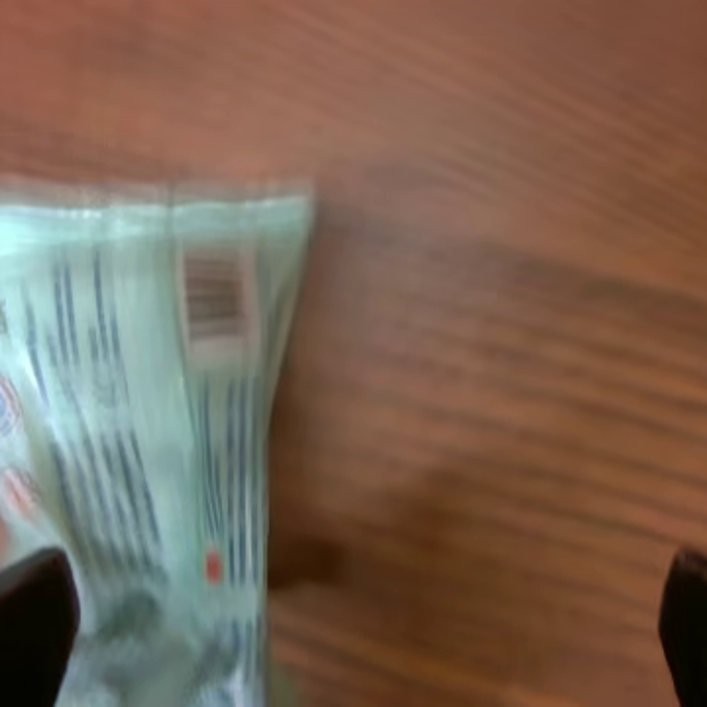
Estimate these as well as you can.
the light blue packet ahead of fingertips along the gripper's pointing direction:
6.5 cm
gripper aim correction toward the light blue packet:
5.8 cm to the left; 2.3 cm up
